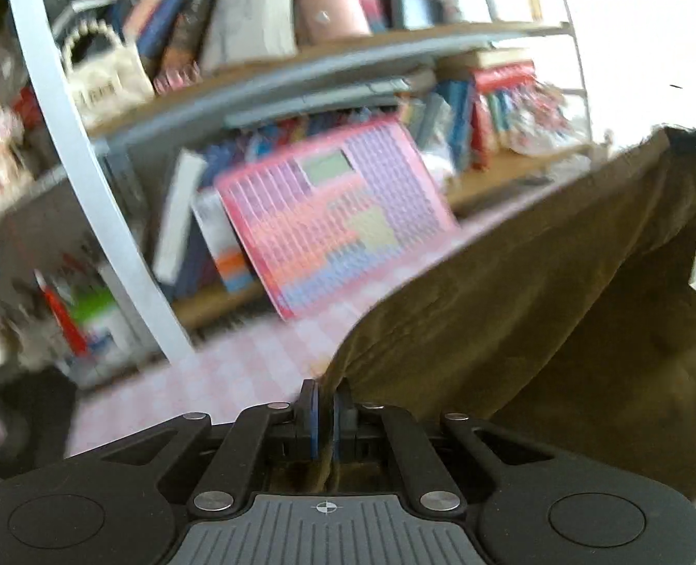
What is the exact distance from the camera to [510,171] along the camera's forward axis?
683 millimetres

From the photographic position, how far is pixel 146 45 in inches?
15.74

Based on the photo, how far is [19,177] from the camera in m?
0.338

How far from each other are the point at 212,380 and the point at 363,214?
1.000 feet

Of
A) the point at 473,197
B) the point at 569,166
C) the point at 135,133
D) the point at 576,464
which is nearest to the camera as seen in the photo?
the point at 576,464

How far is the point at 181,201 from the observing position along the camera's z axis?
44.6cm

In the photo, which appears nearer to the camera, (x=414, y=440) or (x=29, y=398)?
(x=414, y=440)

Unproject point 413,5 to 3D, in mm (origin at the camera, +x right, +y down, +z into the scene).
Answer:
(104, -418, 469)

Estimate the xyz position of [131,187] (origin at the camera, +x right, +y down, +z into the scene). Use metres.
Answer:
(-0.402, -0.181, 0.628)

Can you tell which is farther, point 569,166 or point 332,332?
point 569,166

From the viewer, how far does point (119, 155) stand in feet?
1.986

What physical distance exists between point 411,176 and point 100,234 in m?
0.451

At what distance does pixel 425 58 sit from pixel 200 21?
0.466 metres

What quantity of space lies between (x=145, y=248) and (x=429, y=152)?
477mm

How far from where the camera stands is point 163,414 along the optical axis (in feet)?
1.320

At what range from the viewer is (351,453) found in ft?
0.318

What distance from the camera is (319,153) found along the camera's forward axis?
21.06 inches

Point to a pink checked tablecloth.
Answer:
[234, 372]

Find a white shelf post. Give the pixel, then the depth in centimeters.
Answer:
(84, 161), 36.3 centimeters

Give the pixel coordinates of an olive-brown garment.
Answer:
[560, 300]
